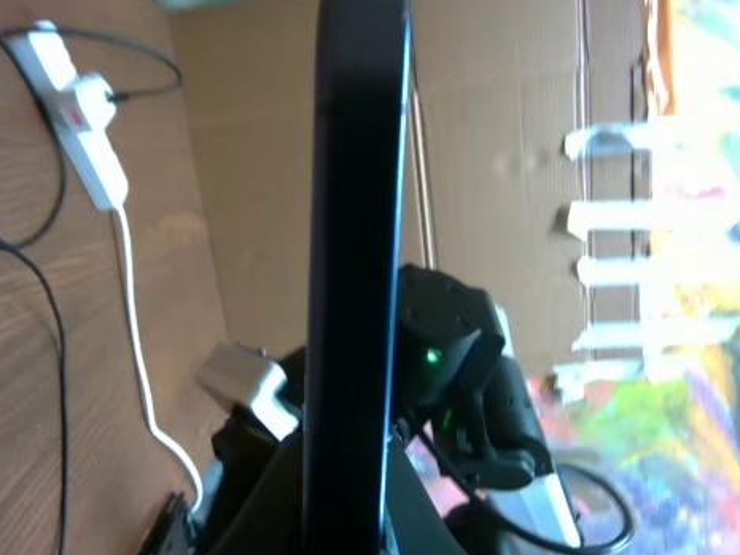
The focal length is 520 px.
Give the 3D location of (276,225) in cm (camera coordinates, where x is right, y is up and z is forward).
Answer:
(-19.3, 10.7, 104.0)

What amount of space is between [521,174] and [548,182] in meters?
0.055

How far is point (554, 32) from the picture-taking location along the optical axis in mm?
973

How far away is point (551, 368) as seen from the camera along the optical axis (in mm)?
1132

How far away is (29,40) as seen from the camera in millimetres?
457

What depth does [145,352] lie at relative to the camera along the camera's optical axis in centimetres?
67.7

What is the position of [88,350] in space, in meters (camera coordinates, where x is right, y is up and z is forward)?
(-0.310, -0.081, 0.540)

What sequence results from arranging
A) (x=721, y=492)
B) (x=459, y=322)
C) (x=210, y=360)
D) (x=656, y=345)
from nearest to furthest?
1. (x=210, y=360)
2. (x=459, y=322)
3. (x=656, y=345)
4. (x=721, y=492)

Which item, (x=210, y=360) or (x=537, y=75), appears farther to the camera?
(x=537, y=75)

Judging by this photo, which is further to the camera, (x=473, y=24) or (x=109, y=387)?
(x=473, y=24)

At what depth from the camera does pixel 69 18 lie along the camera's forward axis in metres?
0.580

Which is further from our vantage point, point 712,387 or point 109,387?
point 712,387

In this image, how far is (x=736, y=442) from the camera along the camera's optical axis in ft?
3.895

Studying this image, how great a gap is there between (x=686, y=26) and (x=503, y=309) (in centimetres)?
60.6

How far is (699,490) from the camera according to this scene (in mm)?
1212

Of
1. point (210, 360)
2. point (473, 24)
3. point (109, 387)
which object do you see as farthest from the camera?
point (473, 24)

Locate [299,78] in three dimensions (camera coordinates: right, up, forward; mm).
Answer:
(-135, 379, 974)

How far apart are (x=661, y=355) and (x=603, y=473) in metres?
0.292

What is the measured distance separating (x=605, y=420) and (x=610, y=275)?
0.323 metres

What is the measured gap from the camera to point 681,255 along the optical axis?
42.59 inches

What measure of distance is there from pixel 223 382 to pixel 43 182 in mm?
396

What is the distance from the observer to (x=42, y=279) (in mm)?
469

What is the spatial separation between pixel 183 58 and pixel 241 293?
1.566 ft
